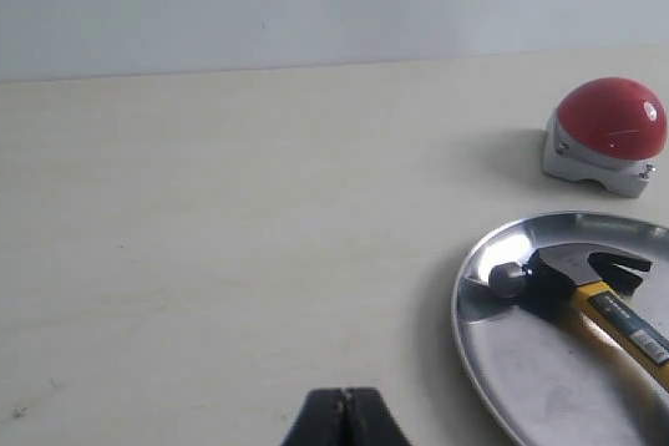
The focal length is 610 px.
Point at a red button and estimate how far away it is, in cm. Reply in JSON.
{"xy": [616, 116], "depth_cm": 50.7}
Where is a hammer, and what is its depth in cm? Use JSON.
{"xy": [573, 273], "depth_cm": 40.0}
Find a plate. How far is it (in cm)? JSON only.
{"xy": [562, 390], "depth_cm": 36.6}
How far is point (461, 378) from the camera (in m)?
0.366
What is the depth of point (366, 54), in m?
0.642
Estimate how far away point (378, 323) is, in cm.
38.9
